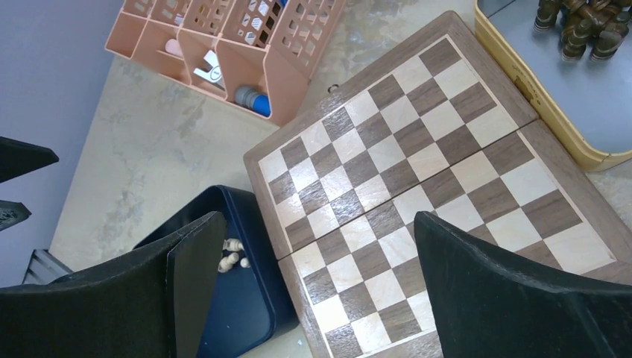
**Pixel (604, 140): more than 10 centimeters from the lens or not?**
yes

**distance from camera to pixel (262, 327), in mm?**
382

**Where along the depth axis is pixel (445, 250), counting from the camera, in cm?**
11.1

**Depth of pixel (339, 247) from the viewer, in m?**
0.332

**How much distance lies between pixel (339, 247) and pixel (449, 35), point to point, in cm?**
23.9

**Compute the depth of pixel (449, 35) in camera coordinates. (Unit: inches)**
12.6

